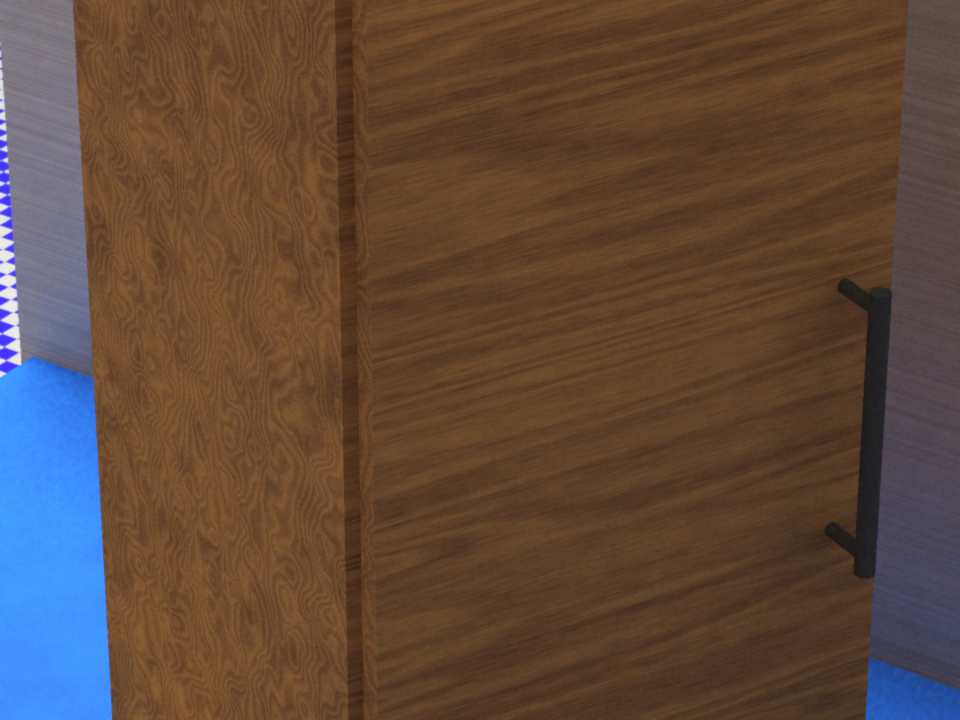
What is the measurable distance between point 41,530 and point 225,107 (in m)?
0.698

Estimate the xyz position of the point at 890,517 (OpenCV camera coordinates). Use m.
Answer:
(0.242, 0.093, 2.265)

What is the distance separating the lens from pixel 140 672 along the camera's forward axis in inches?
82.40

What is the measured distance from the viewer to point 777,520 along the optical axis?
1.929 metres

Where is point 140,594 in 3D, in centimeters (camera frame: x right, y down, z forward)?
(-18.2, 12.6, 206.3)

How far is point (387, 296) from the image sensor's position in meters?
1.741

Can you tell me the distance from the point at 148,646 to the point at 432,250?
41.8cm

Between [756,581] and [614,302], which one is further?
[756,581]

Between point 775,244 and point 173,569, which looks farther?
point 173,569

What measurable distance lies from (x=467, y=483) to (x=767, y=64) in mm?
242

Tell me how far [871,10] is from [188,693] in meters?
0.530

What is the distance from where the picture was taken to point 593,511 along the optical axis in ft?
6.110

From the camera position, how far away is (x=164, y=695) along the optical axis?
6.789ft

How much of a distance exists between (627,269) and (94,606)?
668mm

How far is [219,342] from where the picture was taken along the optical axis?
1.882 meters

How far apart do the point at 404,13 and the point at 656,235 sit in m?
0.197

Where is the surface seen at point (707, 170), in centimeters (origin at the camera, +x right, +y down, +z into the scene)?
(10.7, -8.9, 180.7)

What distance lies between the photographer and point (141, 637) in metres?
2.078

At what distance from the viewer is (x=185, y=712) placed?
204.8cm

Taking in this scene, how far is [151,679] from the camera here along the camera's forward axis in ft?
6.827
